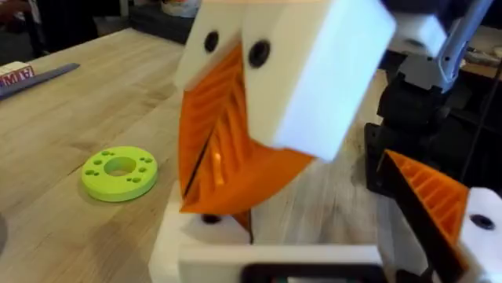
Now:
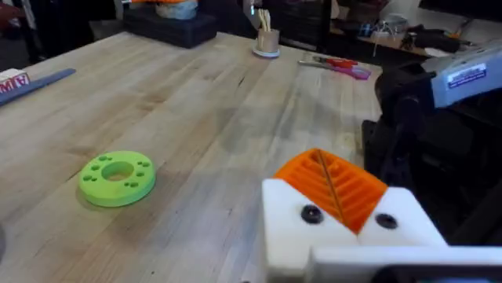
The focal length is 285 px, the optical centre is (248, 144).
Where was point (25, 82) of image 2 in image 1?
[29, 75]
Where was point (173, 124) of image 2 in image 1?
[176, 121]
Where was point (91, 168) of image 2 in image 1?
[93, 163]
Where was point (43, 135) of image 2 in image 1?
[46, 129]
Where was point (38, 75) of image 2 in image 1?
[42, 68]
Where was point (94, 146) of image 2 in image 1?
[96, 141]
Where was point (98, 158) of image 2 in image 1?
[101, 153]
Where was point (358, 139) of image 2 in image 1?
[359, 141]
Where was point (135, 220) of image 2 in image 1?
[136, 216]
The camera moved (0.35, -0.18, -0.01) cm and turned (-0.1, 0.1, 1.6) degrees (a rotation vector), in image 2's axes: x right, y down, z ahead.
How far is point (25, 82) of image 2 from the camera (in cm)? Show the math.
Match in image 1: (29, 75)
Lens distortion: small
Corrected for the turn = (29, 75) rotated by (0.1, -0.1, -1.6) degrees = (26, 81)
Disparity in x = 26 - 25 = 1 px, too small to triangulate
Depth by eye ≈ 52.2 cm
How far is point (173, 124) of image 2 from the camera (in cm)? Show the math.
Match in image 1: (176, 121)
Lens distortion: small
Corrected for the turn = (176, 121) rotated by (0.1, -0.1, -1.6) degrees = (175, 123)
Disparity in x = 175 - 173 = 2 px, too small to triangulate
Depth by eye ≈ 49.3 cm
